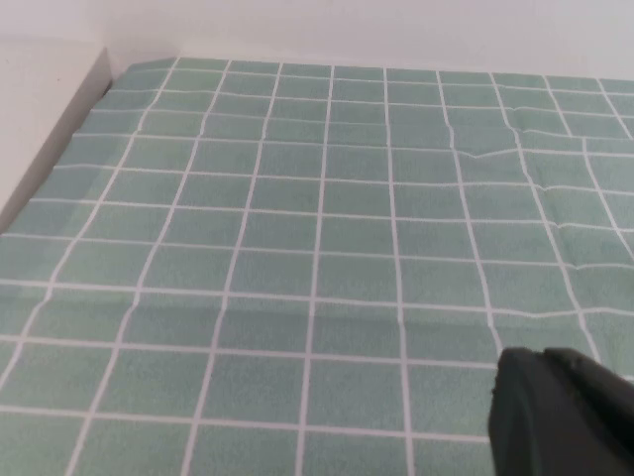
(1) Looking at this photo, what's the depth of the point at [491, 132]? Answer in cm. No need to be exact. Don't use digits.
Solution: fifty-one centimetres
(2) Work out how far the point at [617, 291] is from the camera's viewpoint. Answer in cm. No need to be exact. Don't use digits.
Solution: thirty-six centimetres
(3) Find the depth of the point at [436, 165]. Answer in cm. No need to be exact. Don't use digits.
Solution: forty-seven centimetres
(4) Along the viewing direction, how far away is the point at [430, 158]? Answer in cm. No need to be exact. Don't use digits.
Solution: forty-eight centimetres
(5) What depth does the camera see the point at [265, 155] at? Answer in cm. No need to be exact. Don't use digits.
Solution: forty-eight centimetres
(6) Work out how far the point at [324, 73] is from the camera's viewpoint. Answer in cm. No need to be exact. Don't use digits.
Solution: sixty centimetres
